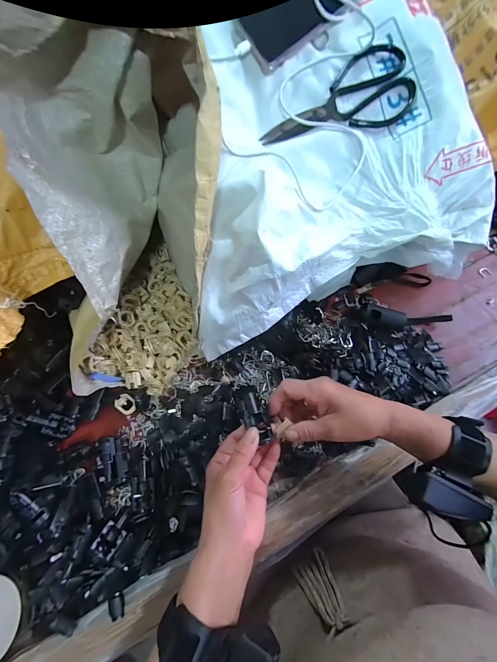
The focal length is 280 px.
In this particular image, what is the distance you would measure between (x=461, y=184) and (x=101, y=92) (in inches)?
17.17

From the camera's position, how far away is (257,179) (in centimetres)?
33.6

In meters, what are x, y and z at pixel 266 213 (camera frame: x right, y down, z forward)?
(0.021, -0.137, 0.325)

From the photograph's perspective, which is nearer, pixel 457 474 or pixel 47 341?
pixel 457 474

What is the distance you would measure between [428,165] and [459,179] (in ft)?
0.153

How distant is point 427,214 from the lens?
344mm

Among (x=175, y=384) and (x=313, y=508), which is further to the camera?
(x=175, y=384)

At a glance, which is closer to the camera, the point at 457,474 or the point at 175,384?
the point at 457,474

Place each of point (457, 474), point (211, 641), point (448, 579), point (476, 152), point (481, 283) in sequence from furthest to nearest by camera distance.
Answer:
1. point (481, 283)
2. point (476, 152)
3. point (448, 579)
4. point (457, 474)
5. point (211, 641)

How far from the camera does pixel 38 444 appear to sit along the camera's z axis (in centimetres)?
34.5

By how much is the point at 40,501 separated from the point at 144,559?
0.135m

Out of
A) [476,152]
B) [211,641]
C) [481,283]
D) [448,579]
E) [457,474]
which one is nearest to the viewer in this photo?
[211,641]

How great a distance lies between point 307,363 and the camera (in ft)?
1.310

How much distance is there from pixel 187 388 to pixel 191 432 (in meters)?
0.060

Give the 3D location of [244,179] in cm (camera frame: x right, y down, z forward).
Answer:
(-0.5, -18.3, 33.9)

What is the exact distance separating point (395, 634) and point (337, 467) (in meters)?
0.167

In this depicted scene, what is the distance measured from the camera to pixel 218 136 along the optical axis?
10.12 inches

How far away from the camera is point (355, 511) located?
41.8 centimetres

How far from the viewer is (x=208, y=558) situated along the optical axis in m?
0.236

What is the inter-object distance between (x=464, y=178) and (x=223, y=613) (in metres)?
0.548

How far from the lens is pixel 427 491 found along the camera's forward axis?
0.259 metres

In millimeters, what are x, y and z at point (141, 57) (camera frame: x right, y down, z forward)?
(-97, -248, 254)

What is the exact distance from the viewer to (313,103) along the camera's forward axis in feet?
1.227
